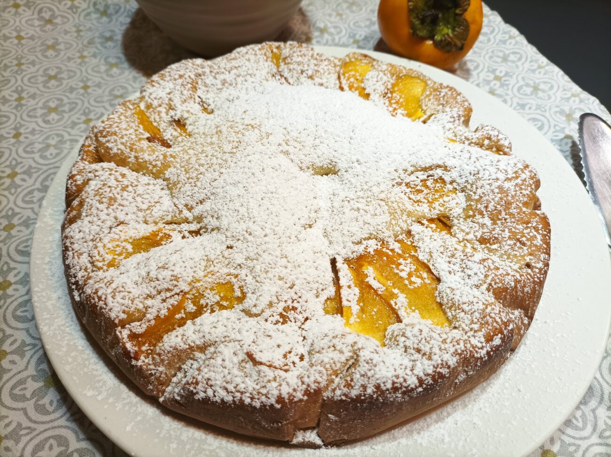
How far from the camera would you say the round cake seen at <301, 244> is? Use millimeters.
About 306 millimeters from the camera.
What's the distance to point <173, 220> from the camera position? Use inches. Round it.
Looks like 13 inches.
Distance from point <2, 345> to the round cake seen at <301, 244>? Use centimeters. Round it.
I'd say 16 centimeters.
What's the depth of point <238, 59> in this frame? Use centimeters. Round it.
Roughly 40 centimeters.
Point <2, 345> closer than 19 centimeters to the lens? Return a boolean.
false
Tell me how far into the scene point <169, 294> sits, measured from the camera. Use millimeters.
It's roughly 292 millimeters from the lens.
